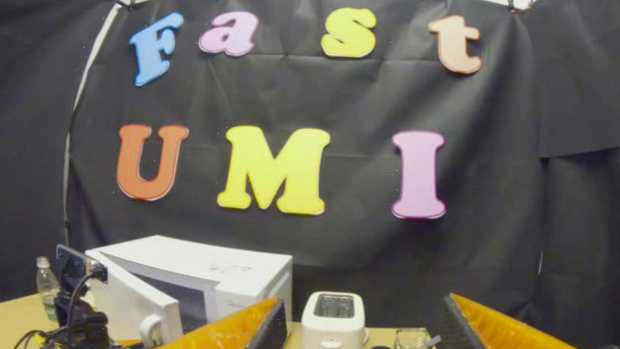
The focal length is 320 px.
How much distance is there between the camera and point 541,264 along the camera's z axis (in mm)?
739

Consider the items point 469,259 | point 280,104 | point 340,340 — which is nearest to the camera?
point 340,340

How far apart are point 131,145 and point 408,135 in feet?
3.240

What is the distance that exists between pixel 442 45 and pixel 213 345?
44.26 inches

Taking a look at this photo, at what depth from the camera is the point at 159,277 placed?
1.781ft

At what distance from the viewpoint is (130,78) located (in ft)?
3.423

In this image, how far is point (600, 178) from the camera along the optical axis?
534 mm

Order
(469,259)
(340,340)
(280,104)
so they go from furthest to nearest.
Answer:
(280,104)
(469,259)
(340,340)

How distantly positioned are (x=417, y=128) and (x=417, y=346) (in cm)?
71.5

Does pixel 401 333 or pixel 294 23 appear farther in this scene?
pixel 294 23

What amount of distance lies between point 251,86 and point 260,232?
550 millimetres

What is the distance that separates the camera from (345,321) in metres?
0.540

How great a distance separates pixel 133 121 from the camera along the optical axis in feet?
3.378

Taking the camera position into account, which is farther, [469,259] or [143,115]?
[143,115]

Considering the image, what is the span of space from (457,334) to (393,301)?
88.1 centimetres

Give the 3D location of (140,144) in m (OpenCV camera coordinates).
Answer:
(-0.637, -0.127, 1.022)

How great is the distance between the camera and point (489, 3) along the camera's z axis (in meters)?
0.905

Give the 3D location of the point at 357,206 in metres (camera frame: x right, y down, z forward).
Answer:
(0.145, 0.110, 0.922)

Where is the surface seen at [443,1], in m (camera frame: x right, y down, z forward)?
(0.496, -0.783, 0.949)

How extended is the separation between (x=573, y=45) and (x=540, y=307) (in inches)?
37.81

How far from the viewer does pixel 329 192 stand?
3.092ft

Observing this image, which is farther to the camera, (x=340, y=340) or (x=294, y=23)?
(x=294, y=23)

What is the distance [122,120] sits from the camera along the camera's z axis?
1.023 meters
